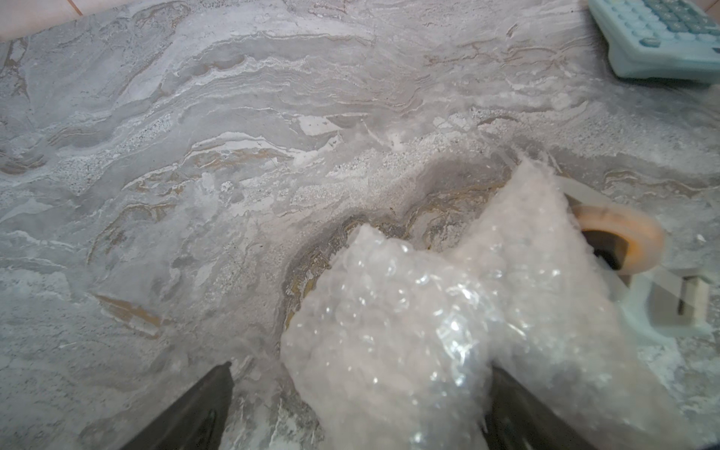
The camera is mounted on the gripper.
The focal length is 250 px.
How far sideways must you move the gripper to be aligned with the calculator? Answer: Right by 0.274m
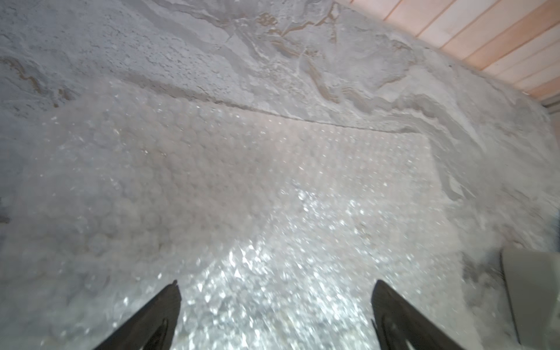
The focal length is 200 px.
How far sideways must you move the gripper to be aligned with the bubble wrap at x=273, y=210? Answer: Left by 0.002m
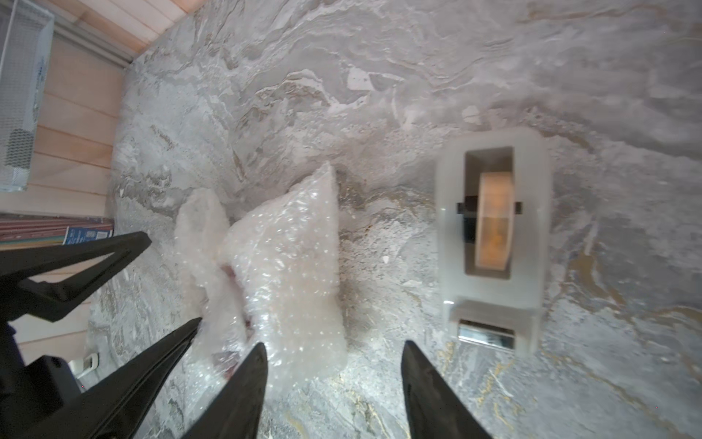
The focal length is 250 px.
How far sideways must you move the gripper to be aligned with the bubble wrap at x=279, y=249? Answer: Left by 0.041m
